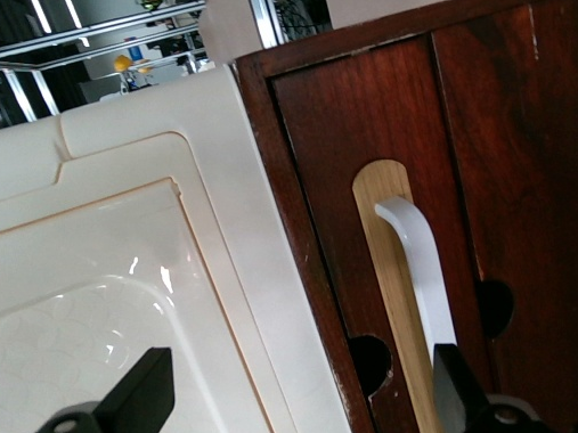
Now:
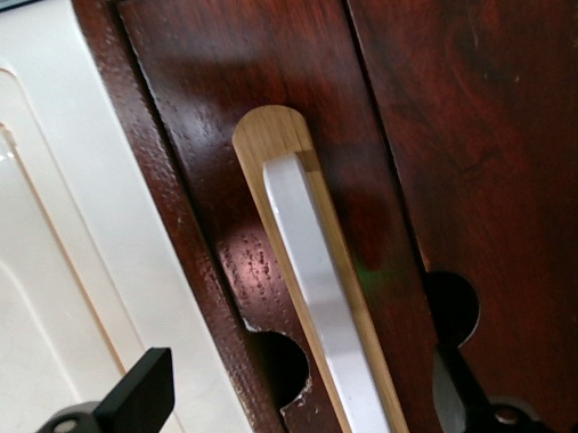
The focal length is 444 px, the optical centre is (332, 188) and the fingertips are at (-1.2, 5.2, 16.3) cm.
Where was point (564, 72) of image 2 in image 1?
[577, 132]
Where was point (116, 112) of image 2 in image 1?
[265, 165]
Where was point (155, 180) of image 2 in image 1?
[290, 220]
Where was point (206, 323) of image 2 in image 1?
[320, 333]
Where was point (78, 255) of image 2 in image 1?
[223, 285]
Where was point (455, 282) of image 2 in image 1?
[499, 288]
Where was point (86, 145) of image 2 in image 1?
[238, 193]
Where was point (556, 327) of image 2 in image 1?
[563, 316]
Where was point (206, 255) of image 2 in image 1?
[325, 279]
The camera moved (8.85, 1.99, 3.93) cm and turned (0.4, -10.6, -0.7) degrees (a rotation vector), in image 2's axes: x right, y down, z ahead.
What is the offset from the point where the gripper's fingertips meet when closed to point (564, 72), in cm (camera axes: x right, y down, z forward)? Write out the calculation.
In image 1: (577, 132)
Lens distortion: small
With the camera's turn undone = (577, 132) rotated by (-0.4, 10.6, 0.7) degrees = (698, 132)
Shift in x = 698 - 564 = 134 px
Pixels from centre = 698 - 332 = 366 px
Depth = (focal length * move right - pixels from centre * move ahead) / shift = (444 * 8.85 - 366 * 3.93) / 134 = (3929.4 - 1438.38) / 134 = 2491.02 / 134 = 18.6 cm
Right of the camera = (x - centre x) * depth / focal length = (564 - 332) * 18.6 / 444 = 9.7 cm
Down from the camera = (y - centre y) * depth / focal length = (72 - 188) * 18.6 / 444 = -4.9 cm
Offset = (right, down, depth) - fingertips = (9.7, -4.9, 18.6) - (-1.2, 5.2, 16.3) = (10.9, -10.1, 2.3) cm
Between the fingers? no
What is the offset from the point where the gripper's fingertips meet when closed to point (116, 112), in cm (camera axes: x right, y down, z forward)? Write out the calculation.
In image 1: (265, 165)
Lens distortion: small
With the camera's turn undone = (265, 165) rotated by (-0.4, 10.6, 0.7) degrees = (348, 168)
Shift in x = 348 - 116 = 232 px
Pixels from centre = 348 - 332 = 16 px
Depth = (focal length * move right - pixels from centre * move ahead) / shift = (444 * 8.85 - 16 * 3.93) / 232 = (3929.4 - 62.88) / 232 = 3866.52 / 232 = 16.7 cm
Right of the camera = (x - centre x) * depth / focal length = (116 - 332) * 16.7 / 444 = -8.1 cm
Down from the camera = (y - centre y) * depth / focal length = (112 - 188) * 16.7 / 444 = -2.9 cm
Offset = (right, down, depth) - fingertips = (-8.1, -2.9, 16.7) - (-1.2, 5.2, 16.3) = (-6.9, -8.1, 0.4) cm
Between the fingers? no
